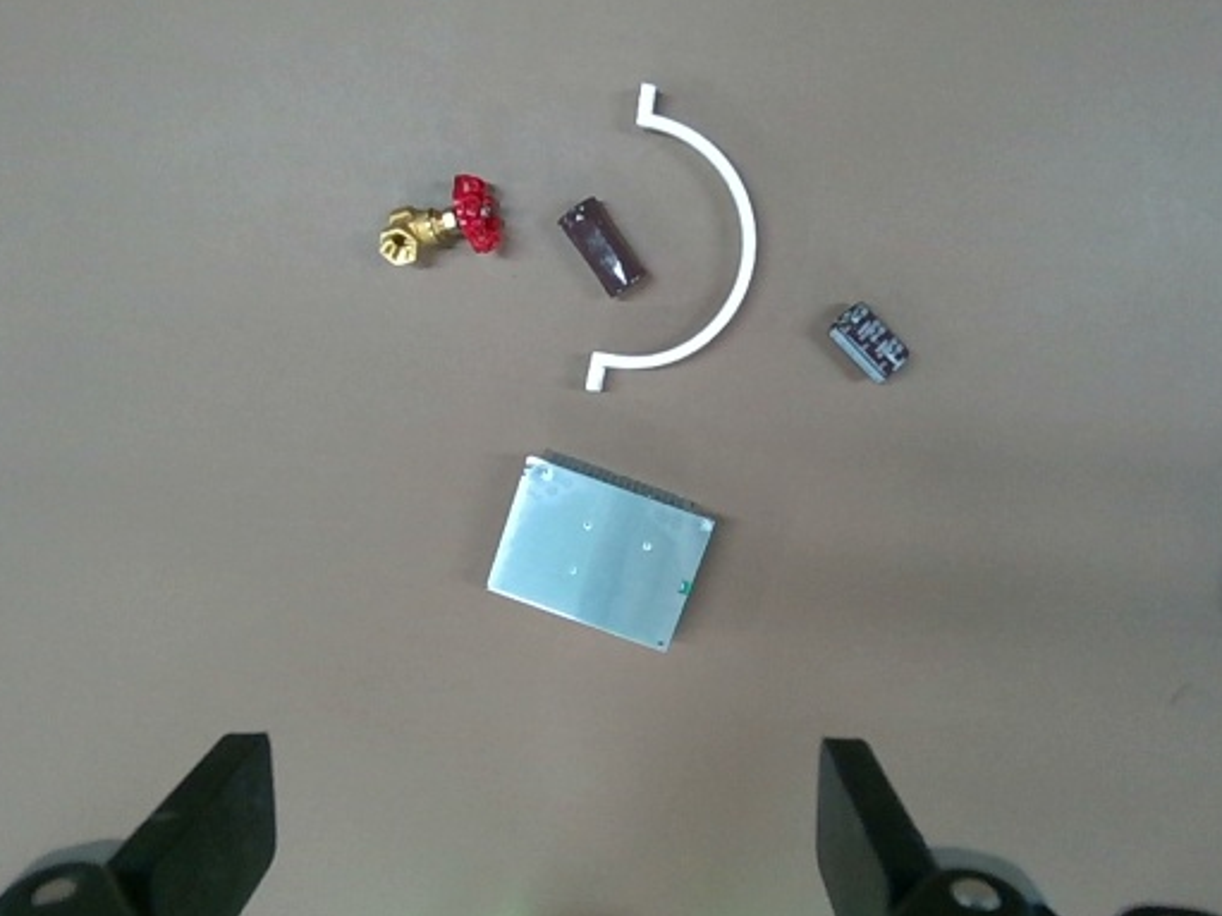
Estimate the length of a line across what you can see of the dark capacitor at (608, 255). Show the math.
Real span ≈ 6.5 cm
Endpoints: (574, 204), (630, 288)
Apparent span = √((630 - 574)² + (288 - 204)²) = 101 px
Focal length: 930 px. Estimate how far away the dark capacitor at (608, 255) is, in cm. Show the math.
Distance from the camera = focal length · real span / apparent span = 930 · 6.5 / 101 = 59.9 cm
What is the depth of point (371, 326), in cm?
64.5
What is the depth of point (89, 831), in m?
0.736
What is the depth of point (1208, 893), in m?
0.655
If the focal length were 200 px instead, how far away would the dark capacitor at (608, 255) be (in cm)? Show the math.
Distance from the camera = focal length · real span / apparent span = 200 · 6.5 / 101 = 12.9 cm
